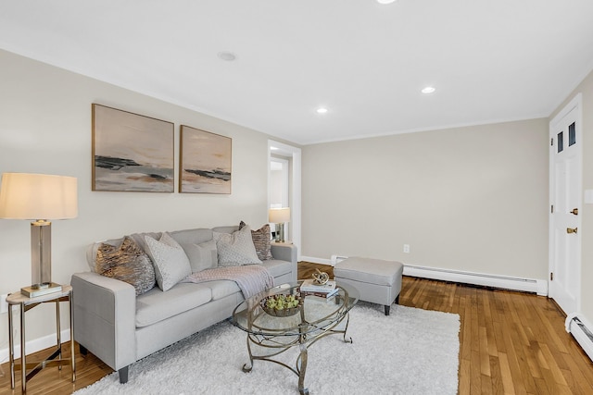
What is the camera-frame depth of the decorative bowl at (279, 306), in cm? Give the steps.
Edge pixels: (261, 304), (302, 304)
Real size across the line of sight ≈ 30.0 cm
Apparent size = 302 - 261 = 41 px
Focal length ≈ 300 px
Depth = focal length * real size / apparent size = 300 * 30.0 / 41 = 219.5 cm
